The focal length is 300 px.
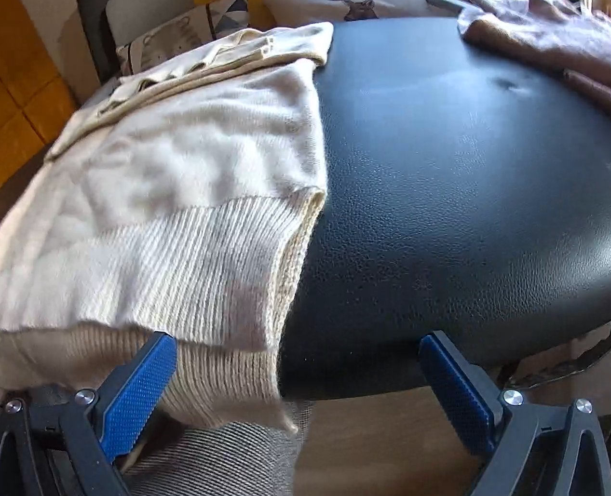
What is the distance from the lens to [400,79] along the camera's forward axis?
9.55 inches

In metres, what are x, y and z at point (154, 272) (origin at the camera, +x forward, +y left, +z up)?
(0.137, 0.077, -0.012)

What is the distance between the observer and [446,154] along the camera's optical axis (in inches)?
6.69

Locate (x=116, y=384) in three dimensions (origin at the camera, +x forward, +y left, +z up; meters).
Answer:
(0.069, 0.056, -0.041)

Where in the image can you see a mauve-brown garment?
(590, 67)

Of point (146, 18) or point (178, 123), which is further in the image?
point (146, 18)

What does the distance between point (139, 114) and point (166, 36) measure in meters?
0.712

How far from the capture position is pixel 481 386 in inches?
2.73

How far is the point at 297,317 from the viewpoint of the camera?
0.424 feet

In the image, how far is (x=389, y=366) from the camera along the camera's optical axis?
0.381 feet

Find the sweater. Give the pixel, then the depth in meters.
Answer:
(185,197), 0.169 meters

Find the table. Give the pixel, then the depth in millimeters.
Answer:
[469,197], 146 millimeters

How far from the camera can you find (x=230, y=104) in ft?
0.786

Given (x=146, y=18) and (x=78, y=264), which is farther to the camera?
(x=146, y=18)

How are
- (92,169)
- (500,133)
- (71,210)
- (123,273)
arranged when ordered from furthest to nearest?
(92,169), (71,210), (500,133), (123,273)

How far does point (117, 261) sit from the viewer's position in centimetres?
15.0

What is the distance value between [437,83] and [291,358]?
265 mm

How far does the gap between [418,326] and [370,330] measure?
0.83 inches

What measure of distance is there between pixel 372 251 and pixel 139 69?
1053mm

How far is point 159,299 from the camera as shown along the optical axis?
0.413 ft
